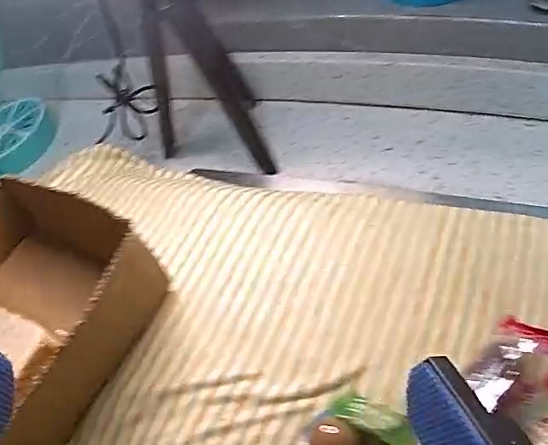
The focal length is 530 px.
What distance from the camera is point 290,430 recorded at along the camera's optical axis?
26.0 centimetres

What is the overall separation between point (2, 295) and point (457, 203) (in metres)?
0.34

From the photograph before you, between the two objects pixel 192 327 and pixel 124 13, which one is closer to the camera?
pixel 192 327

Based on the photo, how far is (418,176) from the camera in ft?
1.29

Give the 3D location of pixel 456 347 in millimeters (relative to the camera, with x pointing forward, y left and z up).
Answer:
(266, -99, -66)

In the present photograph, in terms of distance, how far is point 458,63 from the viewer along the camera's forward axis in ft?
1.28

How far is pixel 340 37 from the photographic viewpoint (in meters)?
0.42

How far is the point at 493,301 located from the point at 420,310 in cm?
4.3

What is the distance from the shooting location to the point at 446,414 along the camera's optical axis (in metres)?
0.10

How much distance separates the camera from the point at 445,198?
1.192ft

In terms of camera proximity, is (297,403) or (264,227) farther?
(264,227)

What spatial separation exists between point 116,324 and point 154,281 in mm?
39

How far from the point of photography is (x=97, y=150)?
18.08 inches

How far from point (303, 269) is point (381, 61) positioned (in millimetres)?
199

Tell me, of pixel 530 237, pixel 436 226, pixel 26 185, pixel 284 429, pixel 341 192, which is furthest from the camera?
pixel 341 192

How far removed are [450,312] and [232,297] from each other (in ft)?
0.44

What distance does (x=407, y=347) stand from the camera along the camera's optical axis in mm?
275

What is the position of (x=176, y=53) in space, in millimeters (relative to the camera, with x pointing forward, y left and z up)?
(503, 95, 170)

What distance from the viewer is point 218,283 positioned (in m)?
0.33

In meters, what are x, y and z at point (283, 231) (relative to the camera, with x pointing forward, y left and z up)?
(0.349, -0.006, -0.006)

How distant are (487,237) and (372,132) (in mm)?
161

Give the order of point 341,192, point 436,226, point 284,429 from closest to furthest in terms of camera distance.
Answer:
point 284,429 → point 436,226 → point 341,192

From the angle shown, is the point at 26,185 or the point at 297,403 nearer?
the point at 297,403
